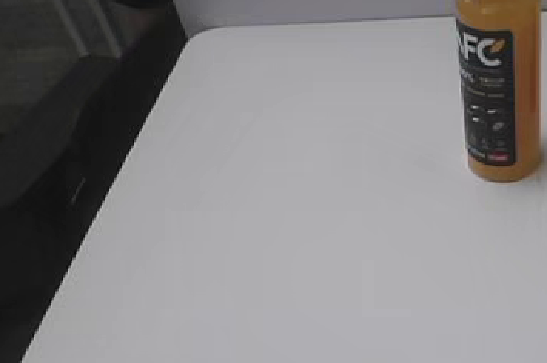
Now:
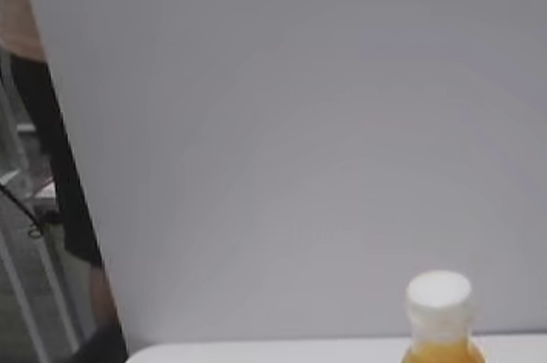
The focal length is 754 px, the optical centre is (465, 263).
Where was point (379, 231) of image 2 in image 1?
out of view
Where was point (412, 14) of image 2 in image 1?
out of view
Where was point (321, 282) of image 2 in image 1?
out of view
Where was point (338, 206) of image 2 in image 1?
out of view
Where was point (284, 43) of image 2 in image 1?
out of view
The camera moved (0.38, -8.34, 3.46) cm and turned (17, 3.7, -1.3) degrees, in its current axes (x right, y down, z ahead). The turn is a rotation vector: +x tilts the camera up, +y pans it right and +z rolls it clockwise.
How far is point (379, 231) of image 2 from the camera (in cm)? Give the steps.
Match in image 1: out of view, so can't triangulate
Depth by eye ≈ 64.3 cm
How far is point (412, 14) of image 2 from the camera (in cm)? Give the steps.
Match in image 1: out of view, so can't triangulate
Depth by eye ≈ 55.5 cm
